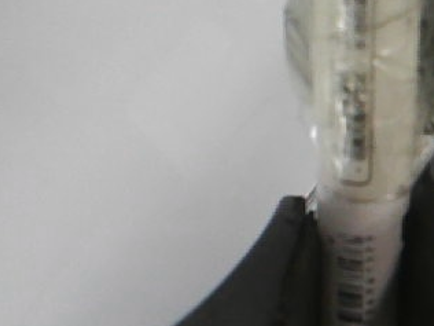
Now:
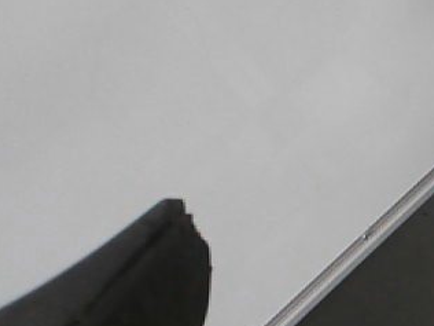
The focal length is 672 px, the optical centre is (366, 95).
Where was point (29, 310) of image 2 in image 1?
on the gripper
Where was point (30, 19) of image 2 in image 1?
out of view
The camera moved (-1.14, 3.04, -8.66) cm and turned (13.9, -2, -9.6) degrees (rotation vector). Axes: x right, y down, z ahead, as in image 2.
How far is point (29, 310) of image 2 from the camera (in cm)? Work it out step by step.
Match in image 1: it moves with the camera, so can't triangulate
Depth ≈ 7.8 cm
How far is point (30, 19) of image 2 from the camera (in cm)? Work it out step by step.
Match in image 1: out of view, so can't triangulate
Depth ≈ 32.6 cm
